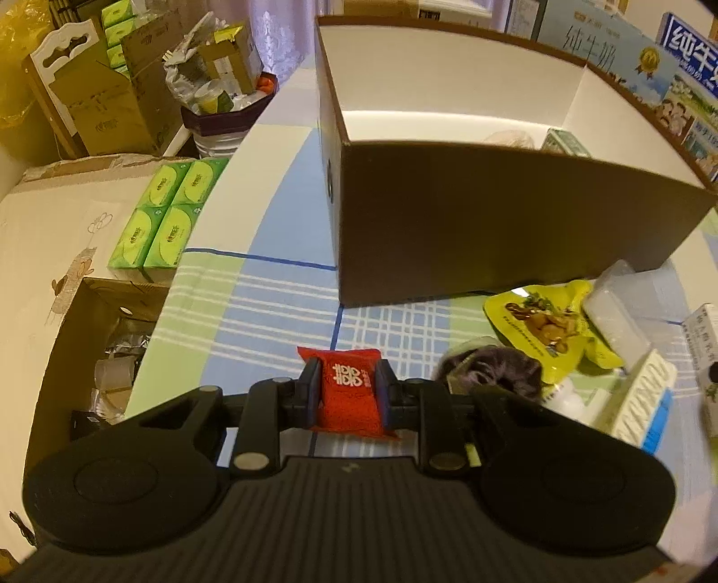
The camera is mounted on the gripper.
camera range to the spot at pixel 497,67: 29 centimeters.
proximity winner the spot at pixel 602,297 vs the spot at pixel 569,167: The spot at pixel 569,167.
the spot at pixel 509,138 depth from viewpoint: 23 centimeters.
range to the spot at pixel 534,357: 17 centimeters.
